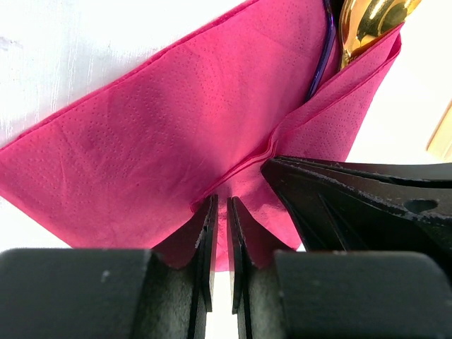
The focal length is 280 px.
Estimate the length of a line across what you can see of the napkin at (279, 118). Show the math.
True size ≈ 19.0 cm
Opposite edges: (67, 243), (400, 48)
Apparent size = √((400 − 67)² + (243 − 48)²) = 386 px
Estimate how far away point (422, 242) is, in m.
0.091
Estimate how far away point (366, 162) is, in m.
0.218
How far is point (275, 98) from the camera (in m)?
0.139
